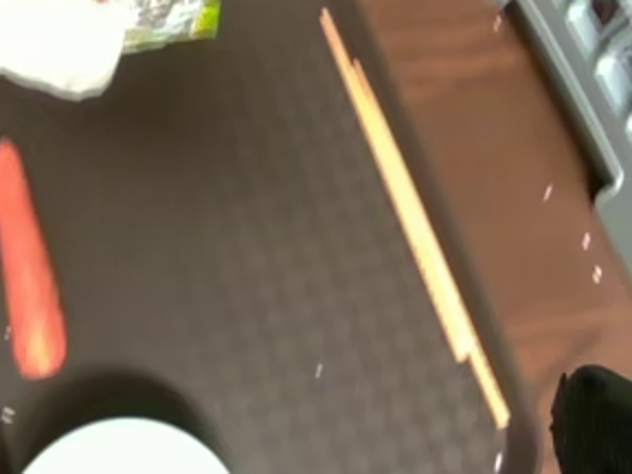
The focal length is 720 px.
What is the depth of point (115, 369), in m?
0.396
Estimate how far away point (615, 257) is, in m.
0.464
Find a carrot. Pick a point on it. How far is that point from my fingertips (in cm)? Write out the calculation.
Where the fingertips would meet: at (213, 406), depth ≈ 9.5 cm
Carrot: at (31, 292), depth ≈ 37.9 cm
Ahead = object depth − fingertip depth = 37.9 − 9.5 = 28.4 cm
Right of the fingertips ≈ -9.9 cm
Down from the fingertips ≈ 4.0 cm
Straight-line distance = √(ahead² + right² + down²) = √(28.4² + (-9.9)² + 4.0²) = 30.3 cm
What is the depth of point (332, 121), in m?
0.466
